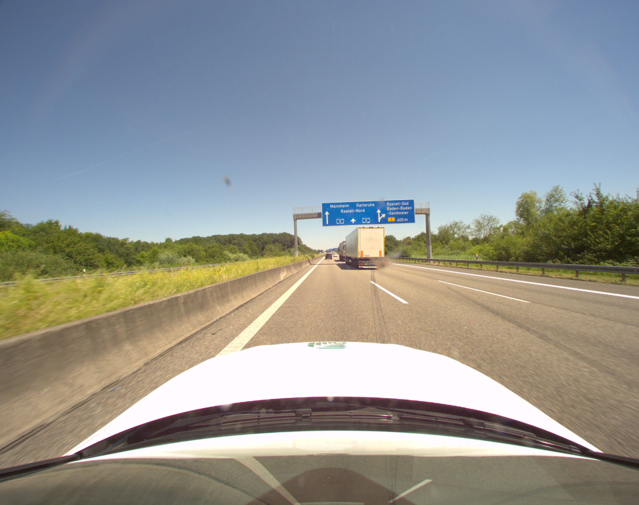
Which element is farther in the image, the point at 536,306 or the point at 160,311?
the point at 536,306

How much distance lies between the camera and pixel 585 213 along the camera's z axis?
16828 millimetres

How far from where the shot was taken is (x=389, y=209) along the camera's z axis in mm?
34572

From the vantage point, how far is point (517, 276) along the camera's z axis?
14653 mm

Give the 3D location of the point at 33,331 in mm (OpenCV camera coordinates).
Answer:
(-2855, 779, 2347)

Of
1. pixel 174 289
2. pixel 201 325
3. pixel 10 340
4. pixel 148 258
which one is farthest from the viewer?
pixel 148 258

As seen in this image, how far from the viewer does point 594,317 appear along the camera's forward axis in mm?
5485

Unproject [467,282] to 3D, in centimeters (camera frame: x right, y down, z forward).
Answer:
(722, 158, 1207)

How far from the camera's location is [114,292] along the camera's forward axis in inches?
155

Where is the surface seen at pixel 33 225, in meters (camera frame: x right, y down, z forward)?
(-64.96, -5.55, 53.52)

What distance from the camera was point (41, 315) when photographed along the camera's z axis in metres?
3.05

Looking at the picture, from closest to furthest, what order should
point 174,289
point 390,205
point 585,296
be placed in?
1. point 174,289
2. point 585,296
3. point 390,205

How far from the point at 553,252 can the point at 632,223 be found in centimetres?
477

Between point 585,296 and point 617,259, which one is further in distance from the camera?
point 617,259

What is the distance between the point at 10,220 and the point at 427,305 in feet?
231

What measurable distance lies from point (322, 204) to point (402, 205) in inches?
460

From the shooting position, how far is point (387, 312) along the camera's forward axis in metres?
6.26

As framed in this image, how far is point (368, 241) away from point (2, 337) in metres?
20.6

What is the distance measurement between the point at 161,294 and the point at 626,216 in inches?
970

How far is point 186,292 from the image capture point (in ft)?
15.8

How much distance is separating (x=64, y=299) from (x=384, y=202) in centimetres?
3452

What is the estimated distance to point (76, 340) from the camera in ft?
8.72
